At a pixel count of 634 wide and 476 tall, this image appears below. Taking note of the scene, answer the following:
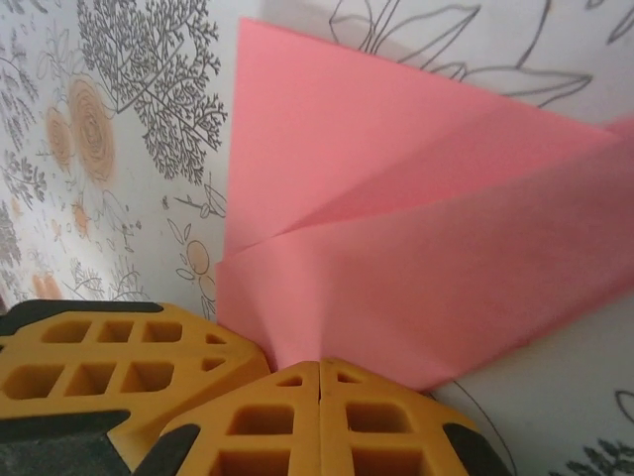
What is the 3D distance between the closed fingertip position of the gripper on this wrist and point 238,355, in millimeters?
23

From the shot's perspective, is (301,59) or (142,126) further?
(142,126)

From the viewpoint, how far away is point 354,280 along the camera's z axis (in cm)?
7.7

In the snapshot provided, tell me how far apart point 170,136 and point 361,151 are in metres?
0.07

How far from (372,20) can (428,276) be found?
1.71 inches

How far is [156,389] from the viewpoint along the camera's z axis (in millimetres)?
96

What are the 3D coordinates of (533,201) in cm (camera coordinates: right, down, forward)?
(3.0, -0.5, 5.4)

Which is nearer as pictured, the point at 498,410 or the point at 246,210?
the point at 498,410

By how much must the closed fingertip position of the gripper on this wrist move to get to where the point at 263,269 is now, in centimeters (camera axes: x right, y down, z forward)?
(-1.4, -2.6, 0.2)

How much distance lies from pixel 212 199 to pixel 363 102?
0.06 metres

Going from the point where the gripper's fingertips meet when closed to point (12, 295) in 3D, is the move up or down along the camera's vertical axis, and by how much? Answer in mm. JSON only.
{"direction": "down", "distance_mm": 25}

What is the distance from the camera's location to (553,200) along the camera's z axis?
2.06 inches

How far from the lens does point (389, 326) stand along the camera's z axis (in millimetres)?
75

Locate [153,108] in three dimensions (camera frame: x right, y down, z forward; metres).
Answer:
(-0.050, -0.039, 0.117)

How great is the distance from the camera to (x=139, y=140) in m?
0.13

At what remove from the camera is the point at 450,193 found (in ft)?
0.20

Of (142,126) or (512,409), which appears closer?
(512,409)

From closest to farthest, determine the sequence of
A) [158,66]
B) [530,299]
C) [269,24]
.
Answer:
[530,299] < [269,24] < [158,66]

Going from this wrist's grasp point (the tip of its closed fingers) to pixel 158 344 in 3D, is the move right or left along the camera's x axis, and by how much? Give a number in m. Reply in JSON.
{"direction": "left", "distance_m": 0.042}

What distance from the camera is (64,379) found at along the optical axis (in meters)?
0.09

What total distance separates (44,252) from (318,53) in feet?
0.87

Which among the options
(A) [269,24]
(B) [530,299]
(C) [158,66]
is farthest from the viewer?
(C) [158,66]

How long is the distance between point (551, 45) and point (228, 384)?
90 millimetres

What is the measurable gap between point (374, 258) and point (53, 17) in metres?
0.16

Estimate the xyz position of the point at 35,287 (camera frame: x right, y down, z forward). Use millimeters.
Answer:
(-225, 40, 308)

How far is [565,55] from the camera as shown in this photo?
4.8 cm

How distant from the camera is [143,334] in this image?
104mm
